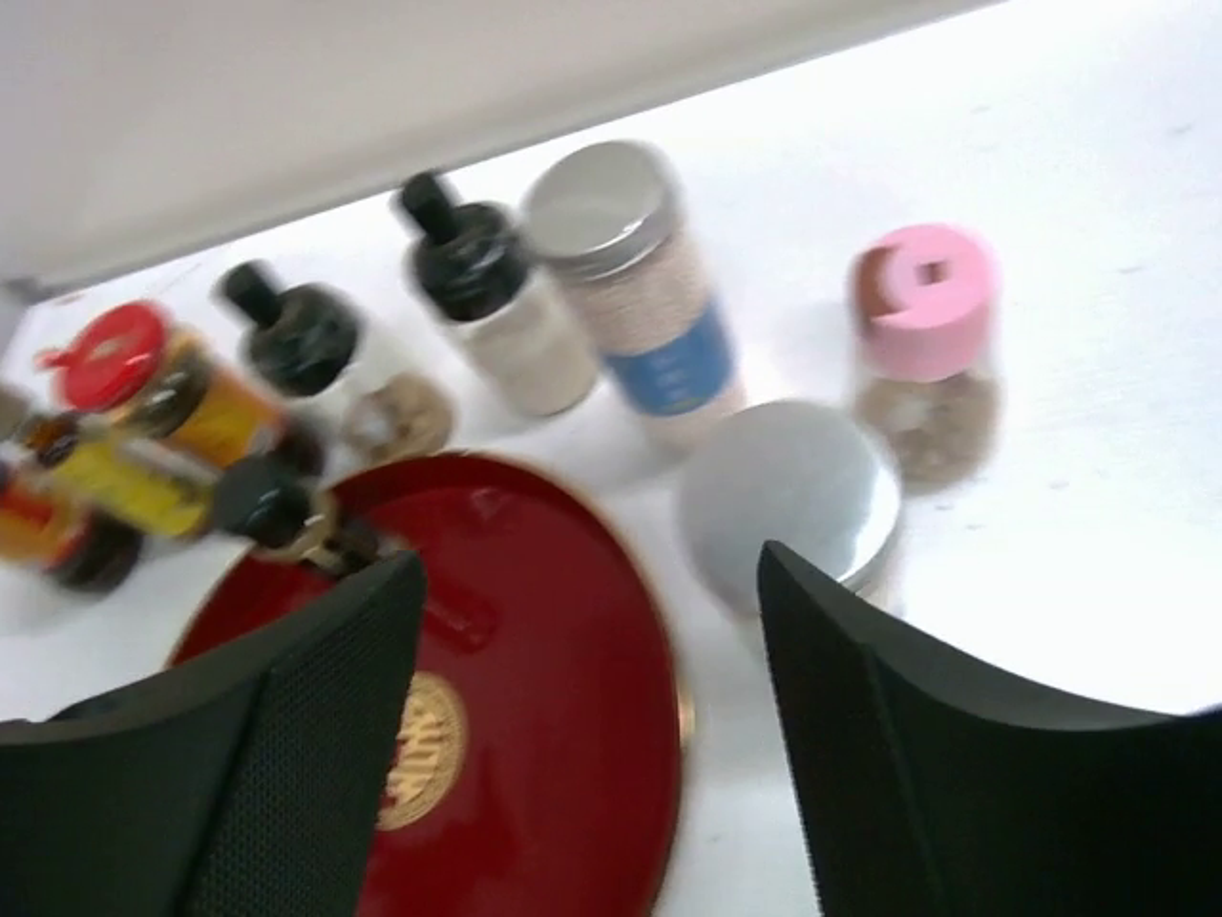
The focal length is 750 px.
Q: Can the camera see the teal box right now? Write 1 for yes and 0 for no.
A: 0
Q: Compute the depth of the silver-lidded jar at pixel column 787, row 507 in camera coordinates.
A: Its depth is about 19.0 cm.
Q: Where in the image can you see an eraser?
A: I don't see any eraser in this image.
